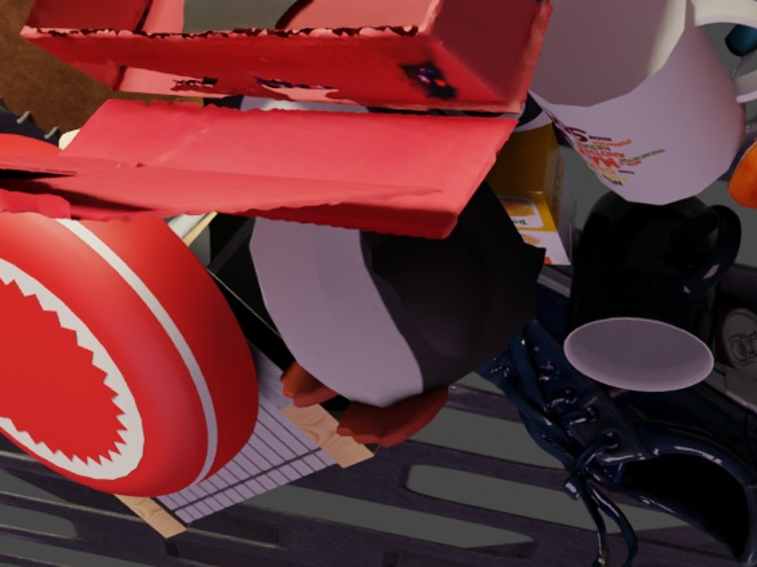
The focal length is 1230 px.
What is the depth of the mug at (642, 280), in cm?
69.2
